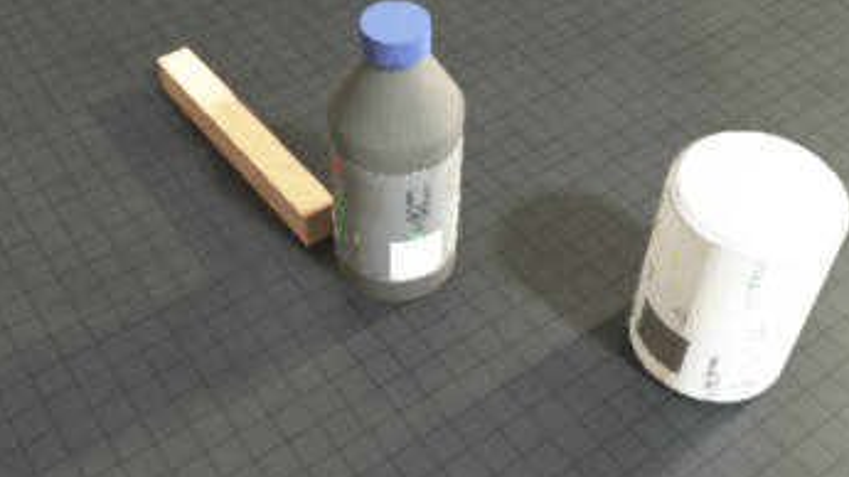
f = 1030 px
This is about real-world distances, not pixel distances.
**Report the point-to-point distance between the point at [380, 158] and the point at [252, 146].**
approx. 13.9 centimetres

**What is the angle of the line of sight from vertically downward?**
approx. 41 degrees

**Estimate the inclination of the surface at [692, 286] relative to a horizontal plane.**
approx. 90 degrees

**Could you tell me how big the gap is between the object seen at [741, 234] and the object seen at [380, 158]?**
approx. 9.3 centimetres

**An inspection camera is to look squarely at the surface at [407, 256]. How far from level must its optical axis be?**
approx. 0 degrees

